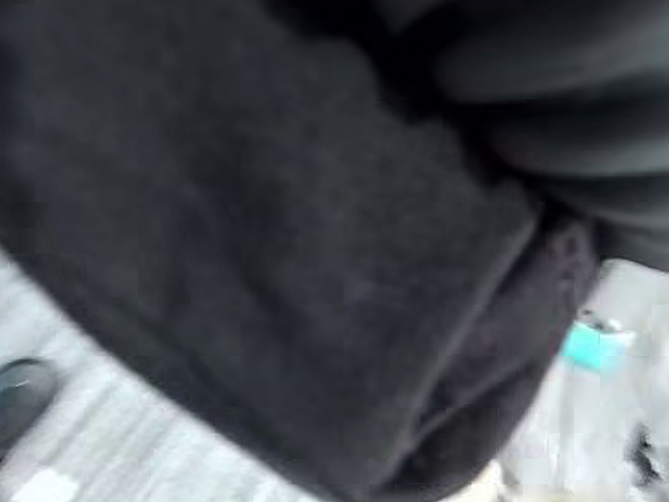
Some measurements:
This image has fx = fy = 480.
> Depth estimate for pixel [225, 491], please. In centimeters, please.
It's about 75.2 cm away.
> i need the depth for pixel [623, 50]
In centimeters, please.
It's about 5.8 cm away.
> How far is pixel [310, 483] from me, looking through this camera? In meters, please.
About 0.076 m.
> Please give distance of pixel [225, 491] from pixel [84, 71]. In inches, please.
About 31.5 in apart.
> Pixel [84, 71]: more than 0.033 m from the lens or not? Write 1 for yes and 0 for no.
1
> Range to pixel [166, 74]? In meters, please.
0.077 m or so.
